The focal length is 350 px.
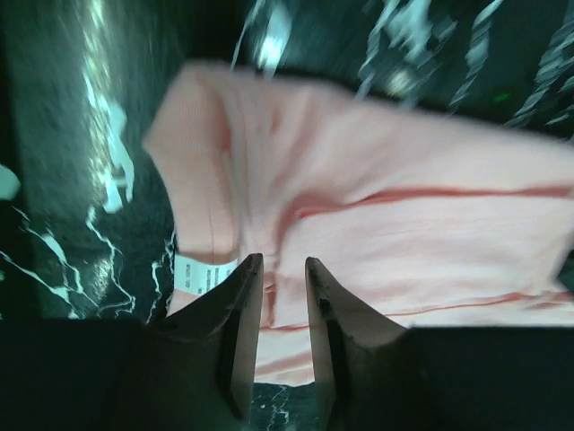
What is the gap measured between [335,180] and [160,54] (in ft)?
0.302

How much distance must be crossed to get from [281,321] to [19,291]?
0.466 feet

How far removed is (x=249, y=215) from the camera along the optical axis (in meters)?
0.171

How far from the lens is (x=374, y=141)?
0.165 m

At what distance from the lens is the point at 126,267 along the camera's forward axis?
18.5cm

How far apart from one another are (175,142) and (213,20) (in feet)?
0.163

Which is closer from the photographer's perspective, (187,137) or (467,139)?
(187,137)

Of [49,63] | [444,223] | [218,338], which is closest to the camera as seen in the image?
[218,338]

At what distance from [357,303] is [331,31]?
10.7cm

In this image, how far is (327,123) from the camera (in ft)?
0.506

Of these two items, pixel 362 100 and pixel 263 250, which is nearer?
pixel 362 100

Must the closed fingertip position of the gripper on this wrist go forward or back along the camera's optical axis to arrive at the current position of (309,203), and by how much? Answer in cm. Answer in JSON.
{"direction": "forward", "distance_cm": 2.5}

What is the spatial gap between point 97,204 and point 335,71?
0.402 ft

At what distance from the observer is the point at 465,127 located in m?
0.175

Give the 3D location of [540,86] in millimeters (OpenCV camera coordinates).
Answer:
(127, -67, 175)

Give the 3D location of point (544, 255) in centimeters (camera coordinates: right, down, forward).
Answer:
(17.1, 2.4, 23.1)

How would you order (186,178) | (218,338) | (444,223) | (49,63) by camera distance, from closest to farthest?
(218,338) → (49,63) → (186,178) → (444,223)

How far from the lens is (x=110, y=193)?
159 mm

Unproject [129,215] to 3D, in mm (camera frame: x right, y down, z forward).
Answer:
(-76, -2, 167)

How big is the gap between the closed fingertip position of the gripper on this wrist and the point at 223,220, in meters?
0.042

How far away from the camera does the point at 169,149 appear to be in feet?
0.490

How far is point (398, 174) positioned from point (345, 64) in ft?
0.200

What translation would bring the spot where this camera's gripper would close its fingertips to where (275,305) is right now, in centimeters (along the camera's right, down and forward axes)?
(-0.6, 3.2, 5.7)

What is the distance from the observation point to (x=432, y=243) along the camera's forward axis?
8.24 inches

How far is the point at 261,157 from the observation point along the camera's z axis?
0.156 m

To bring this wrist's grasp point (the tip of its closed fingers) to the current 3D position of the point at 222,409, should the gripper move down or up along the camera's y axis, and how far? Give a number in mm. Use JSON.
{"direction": "down", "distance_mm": 19}

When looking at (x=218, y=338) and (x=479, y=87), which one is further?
(x=479, y=87)
